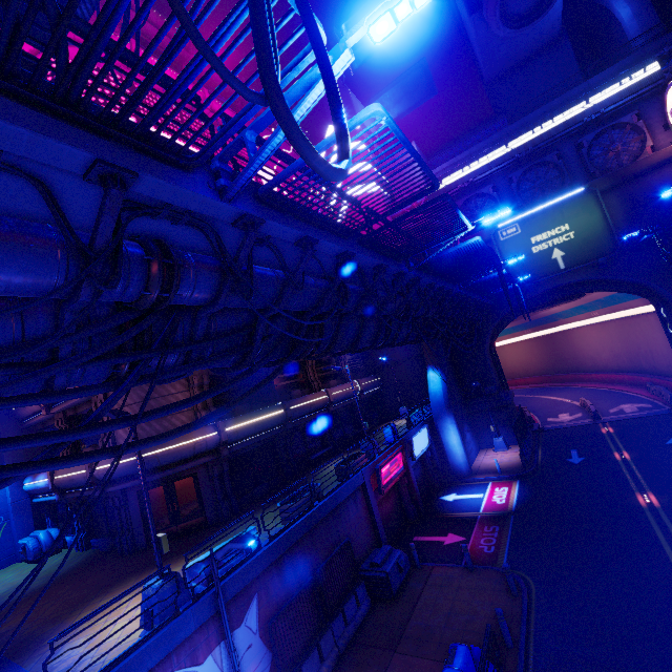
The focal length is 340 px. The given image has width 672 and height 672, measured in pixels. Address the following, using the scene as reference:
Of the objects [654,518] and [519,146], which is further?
[519,146]

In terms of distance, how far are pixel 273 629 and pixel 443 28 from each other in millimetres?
56310

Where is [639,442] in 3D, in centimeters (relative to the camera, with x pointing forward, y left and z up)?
(2286, -2068, -725)

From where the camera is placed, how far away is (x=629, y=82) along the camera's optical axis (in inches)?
987

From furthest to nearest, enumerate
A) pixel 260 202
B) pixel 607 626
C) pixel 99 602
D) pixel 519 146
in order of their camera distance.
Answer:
1. pixel 519 146
2. pixel 99 602
3. pixel 607 626
4. pixel 260 202

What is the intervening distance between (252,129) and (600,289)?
33.0m

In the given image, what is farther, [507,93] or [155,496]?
[507,93]

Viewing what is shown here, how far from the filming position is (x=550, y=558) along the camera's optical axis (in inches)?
558

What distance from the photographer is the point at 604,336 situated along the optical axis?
41.3 meters

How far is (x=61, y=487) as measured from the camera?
18.0 metres

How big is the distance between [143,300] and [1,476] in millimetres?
2457

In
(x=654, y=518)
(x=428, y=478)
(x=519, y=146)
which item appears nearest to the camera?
(x=654, y=518)

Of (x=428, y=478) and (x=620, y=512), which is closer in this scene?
(x=620, y=512)

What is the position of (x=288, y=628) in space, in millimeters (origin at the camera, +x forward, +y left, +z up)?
(11305, 1607, -9839)

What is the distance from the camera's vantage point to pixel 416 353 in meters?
33.1

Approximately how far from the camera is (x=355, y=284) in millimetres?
10844

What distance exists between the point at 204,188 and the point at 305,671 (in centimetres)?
1409

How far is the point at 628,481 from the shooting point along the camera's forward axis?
18.4 m

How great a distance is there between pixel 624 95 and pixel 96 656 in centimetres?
4175

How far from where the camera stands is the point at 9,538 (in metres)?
19.8

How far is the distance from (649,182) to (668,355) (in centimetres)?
1642

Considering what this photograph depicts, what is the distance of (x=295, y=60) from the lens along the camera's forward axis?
3.31 meters

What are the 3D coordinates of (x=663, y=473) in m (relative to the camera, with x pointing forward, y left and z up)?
(18.25, -17.77, -7.44)
